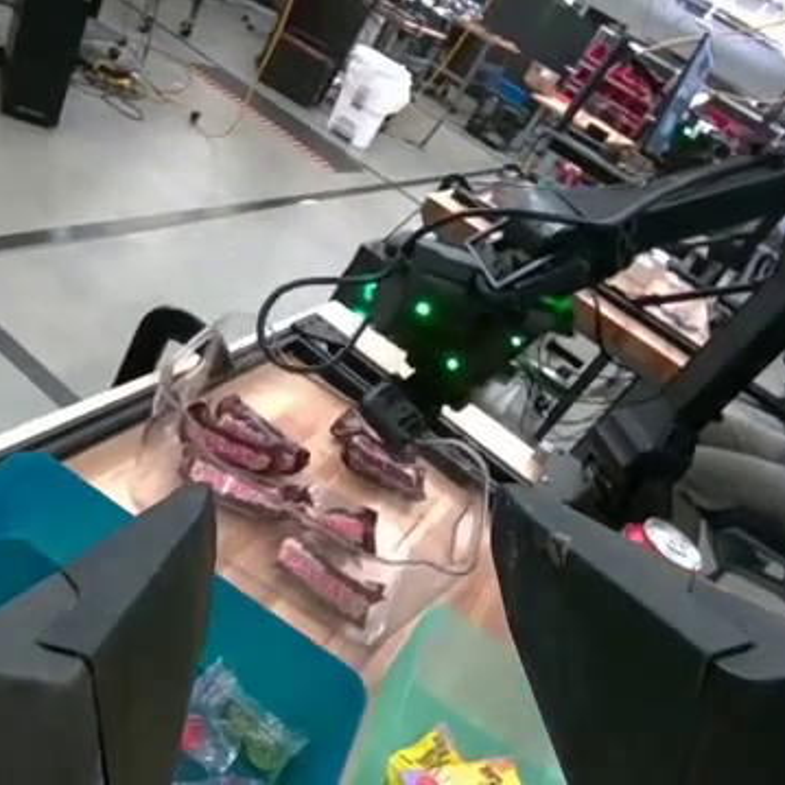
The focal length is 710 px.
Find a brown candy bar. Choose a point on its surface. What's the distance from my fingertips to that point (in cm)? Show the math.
Where the fingertips would meet: at (363, 521), depth ≈ 11.0 cm
Brown candy bar: at (340, 589), depth ≈ 53.6 cm
Ahead = object depth - fingertip depth = 53.6 - 11.0 = 42.6 cm
Right of the fingertips ≈ 2.2 cm
Down from the fingertips ≈ 12.6 cm
Distance = √(ahead² + right² + down²) = √(42.6² + 2.2² + 12.6²) = 44.5 cm
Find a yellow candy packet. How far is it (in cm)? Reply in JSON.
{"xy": [431, 753], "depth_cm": 46.2}
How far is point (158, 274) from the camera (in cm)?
264.9
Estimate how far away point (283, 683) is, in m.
0.427
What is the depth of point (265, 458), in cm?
59.7
